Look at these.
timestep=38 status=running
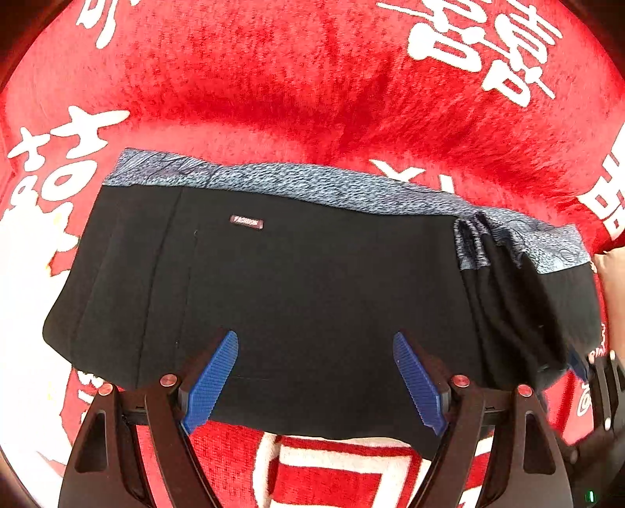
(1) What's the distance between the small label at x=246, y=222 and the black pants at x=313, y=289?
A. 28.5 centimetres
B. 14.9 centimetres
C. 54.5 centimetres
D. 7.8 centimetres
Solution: D. 7.8 centimetres
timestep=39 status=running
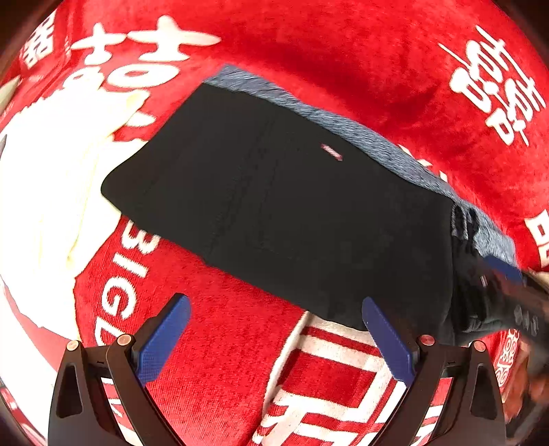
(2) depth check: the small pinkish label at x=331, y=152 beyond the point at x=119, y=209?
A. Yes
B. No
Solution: A. Yes
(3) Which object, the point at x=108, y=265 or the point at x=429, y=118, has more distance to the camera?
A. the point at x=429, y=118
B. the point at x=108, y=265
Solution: A. the point at x=429, y=118
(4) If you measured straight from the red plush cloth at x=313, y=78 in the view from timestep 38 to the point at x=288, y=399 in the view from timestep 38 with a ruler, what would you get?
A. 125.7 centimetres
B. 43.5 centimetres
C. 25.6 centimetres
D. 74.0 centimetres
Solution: C. 25.6 centimetres
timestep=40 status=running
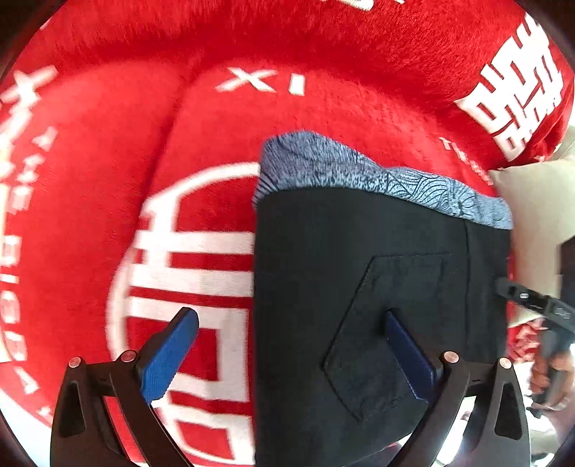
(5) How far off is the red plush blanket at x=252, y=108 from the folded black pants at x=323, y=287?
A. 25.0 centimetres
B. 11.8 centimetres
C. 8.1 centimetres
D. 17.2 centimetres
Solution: D. 17.2 centimetres
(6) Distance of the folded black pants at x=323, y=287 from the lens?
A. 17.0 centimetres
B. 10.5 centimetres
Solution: B. 10.5 centimetres
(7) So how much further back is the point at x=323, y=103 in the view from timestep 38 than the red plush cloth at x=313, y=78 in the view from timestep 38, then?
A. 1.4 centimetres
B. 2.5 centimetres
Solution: B. 2.5 centimetres
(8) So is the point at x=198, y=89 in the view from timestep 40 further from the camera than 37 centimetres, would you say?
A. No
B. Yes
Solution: A. No
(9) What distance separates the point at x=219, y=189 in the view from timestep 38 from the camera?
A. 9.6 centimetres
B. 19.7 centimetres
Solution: B. 19.7 centimetres
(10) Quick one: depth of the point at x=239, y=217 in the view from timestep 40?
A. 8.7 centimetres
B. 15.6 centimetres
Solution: B. 15.6 centimetres
